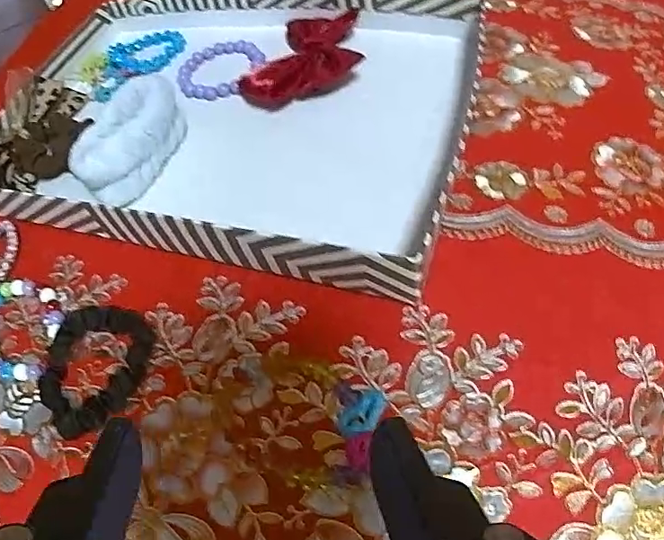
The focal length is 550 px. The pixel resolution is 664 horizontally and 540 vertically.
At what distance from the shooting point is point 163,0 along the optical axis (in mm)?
415

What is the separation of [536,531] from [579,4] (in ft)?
1.30

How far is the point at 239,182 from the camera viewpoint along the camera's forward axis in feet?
1.04

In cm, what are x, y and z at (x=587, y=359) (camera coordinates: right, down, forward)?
(11.7, 3.9, 23.0)

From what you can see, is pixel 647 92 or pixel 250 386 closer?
pixel 250 386

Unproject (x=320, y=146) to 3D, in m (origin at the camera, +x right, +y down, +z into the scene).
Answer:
(-0.006, -0.072, 0.322)

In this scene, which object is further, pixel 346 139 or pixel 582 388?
pixel 346 139

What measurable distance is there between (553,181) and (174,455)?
0.24m

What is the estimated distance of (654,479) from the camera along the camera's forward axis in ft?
0.64

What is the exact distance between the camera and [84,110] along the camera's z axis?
391 mm

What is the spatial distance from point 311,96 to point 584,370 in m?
0.23

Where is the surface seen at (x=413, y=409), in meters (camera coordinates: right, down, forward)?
(0.036, 0.059, 0.230)

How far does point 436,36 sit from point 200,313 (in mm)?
257

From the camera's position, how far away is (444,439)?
0.22 m

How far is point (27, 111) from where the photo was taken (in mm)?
350

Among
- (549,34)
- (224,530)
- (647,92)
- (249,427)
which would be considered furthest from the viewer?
(549,34)

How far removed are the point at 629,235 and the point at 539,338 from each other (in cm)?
8.3

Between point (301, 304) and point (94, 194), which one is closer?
point (301, 304)

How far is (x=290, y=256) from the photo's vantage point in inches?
9.95

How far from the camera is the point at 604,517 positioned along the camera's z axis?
190 mm

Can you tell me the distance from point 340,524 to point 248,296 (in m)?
0.12

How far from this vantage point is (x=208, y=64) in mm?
393

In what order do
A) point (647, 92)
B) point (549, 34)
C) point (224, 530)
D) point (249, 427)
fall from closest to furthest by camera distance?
point (224, 530), point (249, 427), point (647, 92), point (549, 34)
